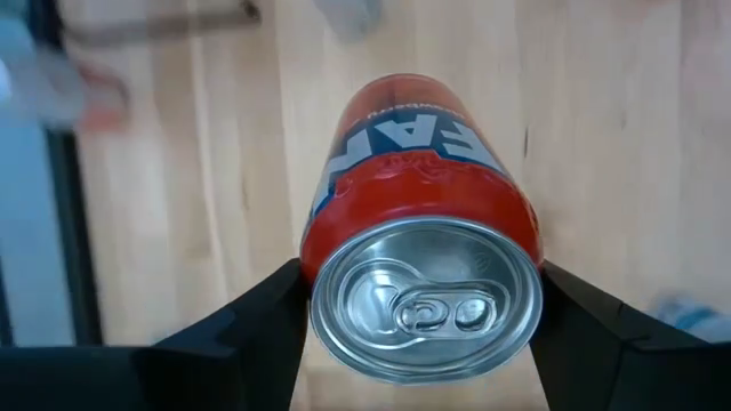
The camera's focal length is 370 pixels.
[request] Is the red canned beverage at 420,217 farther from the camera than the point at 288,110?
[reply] nope
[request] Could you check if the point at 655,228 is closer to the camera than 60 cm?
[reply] yep
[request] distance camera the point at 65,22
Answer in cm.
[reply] Close to 40.0 cm.
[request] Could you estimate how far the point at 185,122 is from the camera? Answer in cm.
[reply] 39.4 cm, roughly.
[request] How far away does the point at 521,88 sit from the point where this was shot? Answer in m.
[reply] 0.350 m or so.
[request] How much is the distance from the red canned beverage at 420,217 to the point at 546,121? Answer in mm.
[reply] About 327 mm, straight-line.
